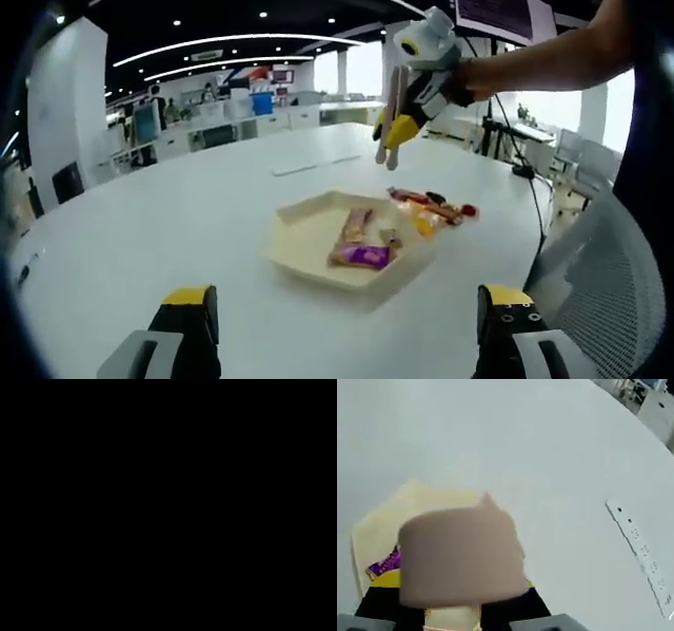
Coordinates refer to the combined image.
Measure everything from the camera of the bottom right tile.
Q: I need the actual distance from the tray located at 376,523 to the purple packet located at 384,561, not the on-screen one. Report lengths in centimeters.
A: 6.1
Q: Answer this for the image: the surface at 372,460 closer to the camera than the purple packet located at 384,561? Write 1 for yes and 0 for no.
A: 0
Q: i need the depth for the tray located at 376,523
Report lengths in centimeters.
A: 24.9
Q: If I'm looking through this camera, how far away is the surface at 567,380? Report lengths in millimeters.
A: 812
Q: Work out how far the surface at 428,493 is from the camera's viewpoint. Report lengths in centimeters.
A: 30.0
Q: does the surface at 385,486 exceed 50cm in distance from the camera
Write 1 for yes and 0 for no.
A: 0
